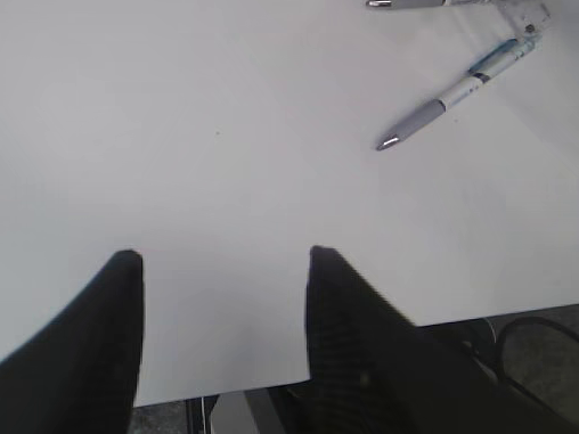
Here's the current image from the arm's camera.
From the camera, how far is the light blue pen @ (514, 49)? [cm] Digits only. 40.4
Find the left/right offset of the light blue pen @ (514, 49) relative to the tips of the gripper. [cm] Digits only. Use signs: + is right. +21.0
